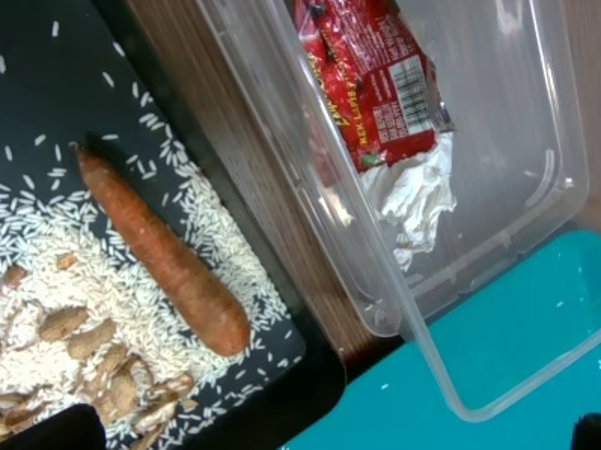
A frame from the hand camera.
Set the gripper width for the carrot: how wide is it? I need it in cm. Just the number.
2.1

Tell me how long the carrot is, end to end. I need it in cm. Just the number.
12.5

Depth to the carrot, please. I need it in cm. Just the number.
24.4

